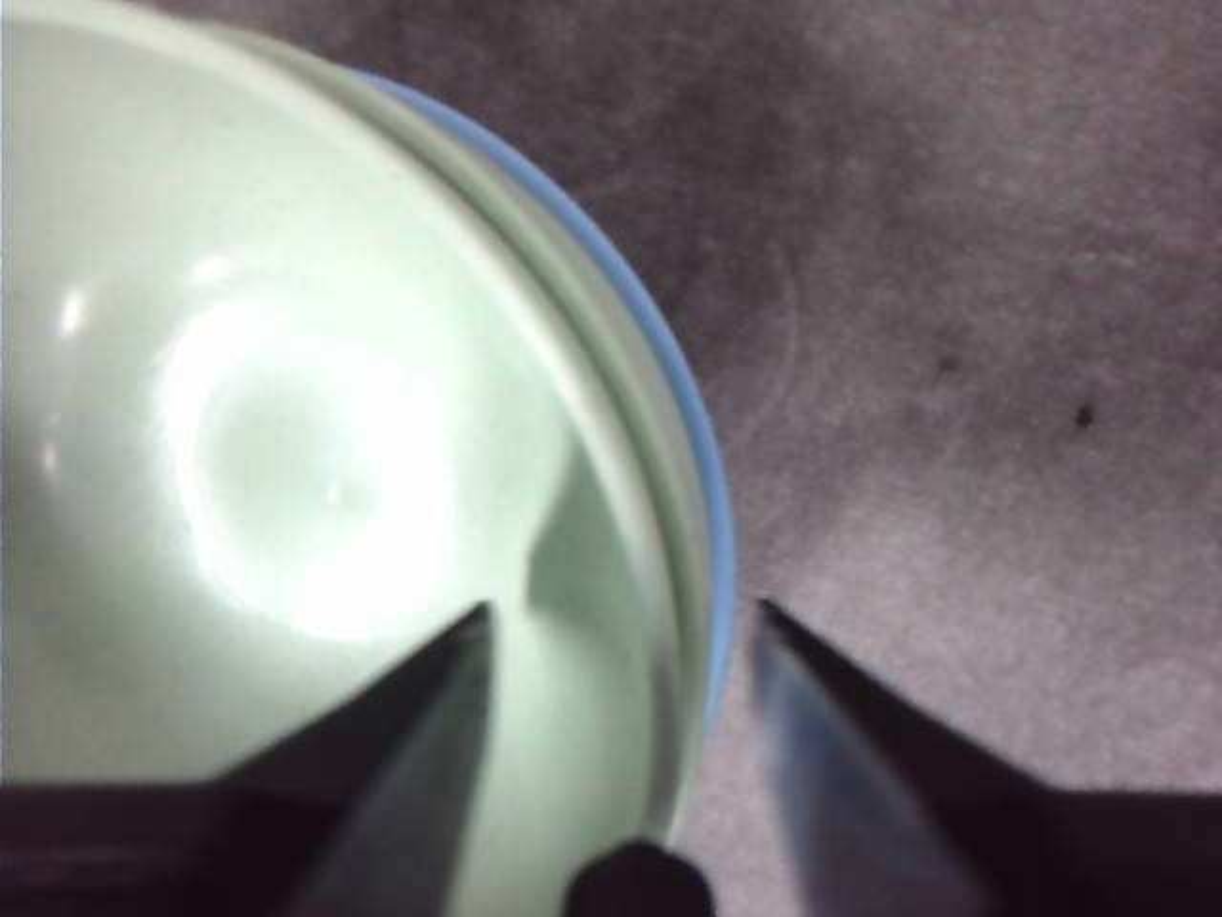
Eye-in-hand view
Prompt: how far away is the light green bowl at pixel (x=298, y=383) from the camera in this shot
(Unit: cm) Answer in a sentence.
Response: The light green bowl at pixel (x=298, y=383) sits 14.4 centimetres from the camera.

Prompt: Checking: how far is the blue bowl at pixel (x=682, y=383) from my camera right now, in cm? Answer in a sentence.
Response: As far as I can tell, the blue bowl at pixel (x=682, y=383) is 11.3 centimetres from the camera.

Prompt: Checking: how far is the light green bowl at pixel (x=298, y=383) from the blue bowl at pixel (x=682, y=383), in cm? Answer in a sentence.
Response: The actual distance between the light green bowl at pixel (x=298, y=383) and the blue bowl at pixel (x=682, y=383) is close to 6.9 centimetres.

